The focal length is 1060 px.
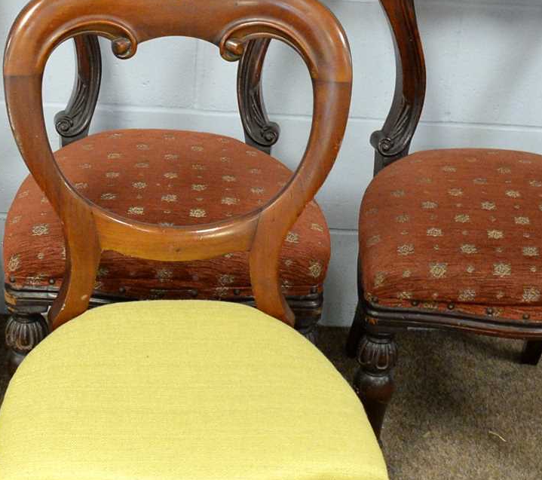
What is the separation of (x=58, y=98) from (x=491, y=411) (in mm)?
1058

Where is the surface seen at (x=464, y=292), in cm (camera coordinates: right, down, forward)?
(28, 8, 158)

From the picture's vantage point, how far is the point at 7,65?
1286 mm

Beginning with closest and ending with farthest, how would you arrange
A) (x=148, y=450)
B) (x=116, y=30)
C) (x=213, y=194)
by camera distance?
(x=148, y=450)
(x=116, y=30)
(x=213, y=194)

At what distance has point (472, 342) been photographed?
233 cm

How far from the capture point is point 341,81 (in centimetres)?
135

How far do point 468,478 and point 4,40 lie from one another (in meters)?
1.20

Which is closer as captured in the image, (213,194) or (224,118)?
(213,194)

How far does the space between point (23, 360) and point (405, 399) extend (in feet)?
3.09

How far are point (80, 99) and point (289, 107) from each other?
0.46 meters

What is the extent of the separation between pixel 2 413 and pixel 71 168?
0.55 meters

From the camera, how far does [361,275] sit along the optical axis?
168 centimetres

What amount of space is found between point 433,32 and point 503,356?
2.30ft

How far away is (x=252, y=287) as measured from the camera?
4.94 ft

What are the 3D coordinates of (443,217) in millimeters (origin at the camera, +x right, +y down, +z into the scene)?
(266, -34, 1678)

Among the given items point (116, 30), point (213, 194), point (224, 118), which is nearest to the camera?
point (116, 30)

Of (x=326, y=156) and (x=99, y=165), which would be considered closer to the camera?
(x=326, y=156)

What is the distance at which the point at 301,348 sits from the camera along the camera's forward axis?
1.37 metres

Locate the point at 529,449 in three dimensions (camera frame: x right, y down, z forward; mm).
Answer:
(479, 391, 2000)

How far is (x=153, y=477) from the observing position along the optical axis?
3.68 ft

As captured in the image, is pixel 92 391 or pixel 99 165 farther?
pixel 99 165

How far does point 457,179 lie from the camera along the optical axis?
5.91 ft

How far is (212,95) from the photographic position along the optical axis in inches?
82.9
